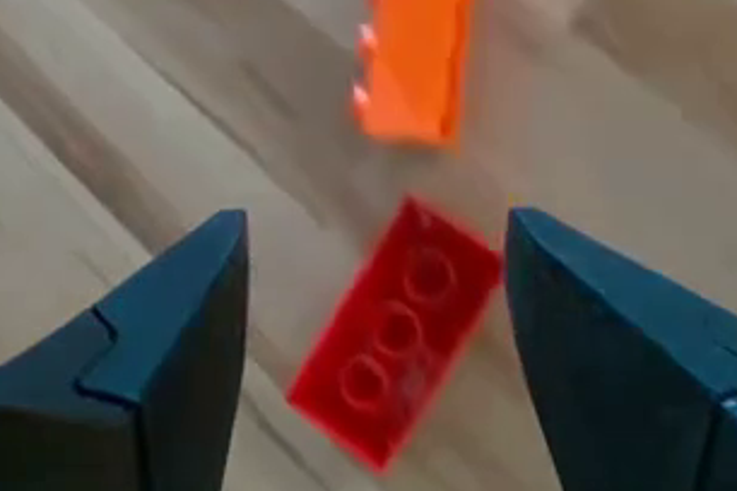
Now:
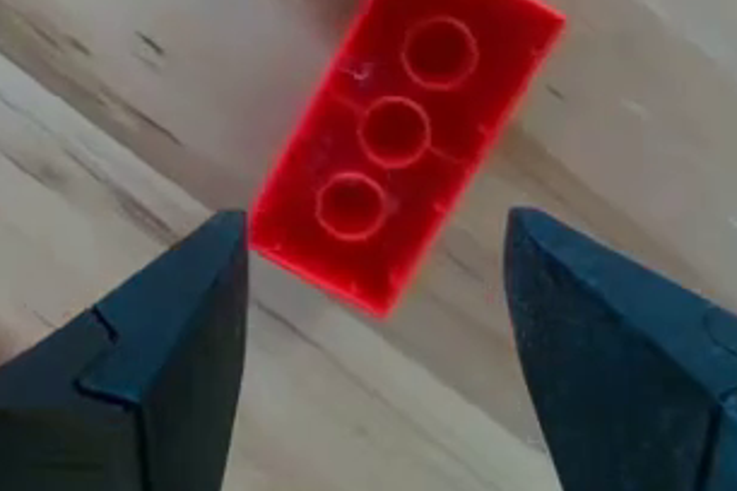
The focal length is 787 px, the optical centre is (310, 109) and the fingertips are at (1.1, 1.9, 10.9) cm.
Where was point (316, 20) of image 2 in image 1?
[359, 251]
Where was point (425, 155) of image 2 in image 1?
[417, 350]
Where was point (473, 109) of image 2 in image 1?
[450, 320]
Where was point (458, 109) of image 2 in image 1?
[441, 319]
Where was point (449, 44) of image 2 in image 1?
[436, 274]
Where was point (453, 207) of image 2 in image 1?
[435, 391]
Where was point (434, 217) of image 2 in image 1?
[422, 398]
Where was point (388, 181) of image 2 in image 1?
[391, 368]
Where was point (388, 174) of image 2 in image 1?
[391, 362]
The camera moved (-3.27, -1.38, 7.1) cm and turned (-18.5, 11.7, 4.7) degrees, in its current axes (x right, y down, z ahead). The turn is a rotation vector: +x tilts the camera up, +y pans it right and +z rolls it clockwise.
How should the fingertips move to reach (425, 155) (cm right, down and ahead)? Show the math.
Same point in image 1: (417, 350)
Lens distortion: small
With the camera's turn undone = (417, 350) rotated by (18.5, -11.7, -4.7) degrees = (261, 85)
Shift in x = 261 - 425 = -164 px
Pixels from centre = 261 - 310 = -49 px
Depth = (focal length × move right - pixels from centre × move ahead) / shift = (787 × (-3.27) - (-49) × 7.1) / (-164) = (-2573.49 - (-347.9)) / (-164) = -2225.59 / (-164) = 13.6 cm
Right of the camera = (x - centre x) × depth / focal length = (425 - 310) × 13.6 / 787 = 2.0 cm
Down from the camera = (y - centre y) × depth / focal length = (155 - 109) × 13.6 / 787 = 0.8 cm
Offset = (right, down, depth) - fingertips = (2.0, 0.8, 13.6) - (1.1, 1.9, 10.9) = (0.9, -1.1, 2.7) cm
Is that point where the fingertips would close? no
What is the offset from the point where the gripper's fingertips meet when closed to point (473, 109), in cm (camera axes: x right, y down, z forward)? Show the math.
Same point in image 1: (450, 320)
Lens distortion: small
With the camera's turn undone = (450, 320) rotated by (18.5, -11.7, -4.7) degrees = (291, 54)
Shift in x = 291 - 473 = -182 px
Pixels from centre = 291 - 310 = -19 px
Depth = (focal length × move right - pixels from centre × move ahead) / shift = (787 × (-3.27) - (-19) × 7.1) / (-182) = (-2573.49 - (-134.9)) / (-182) = -2438.59 / (-182) = 13.4 cm
Right of the camera = (x - centre x) × depth / focal length = (473 - 310) × 13.4 / 787 = 2.8 cm
Down from the camera = (y - centre y) × depth / focal length = (109 - 109) × 13.4 / 787 = 0.0 cm
Offset = (right, down, depth) - fingertips = (2.8, 0.0, 13.4) - (1.1, 1.9, 10.9) = (1.7, -1.9, 2.5) cm
Is that point where the fingertips would close? no
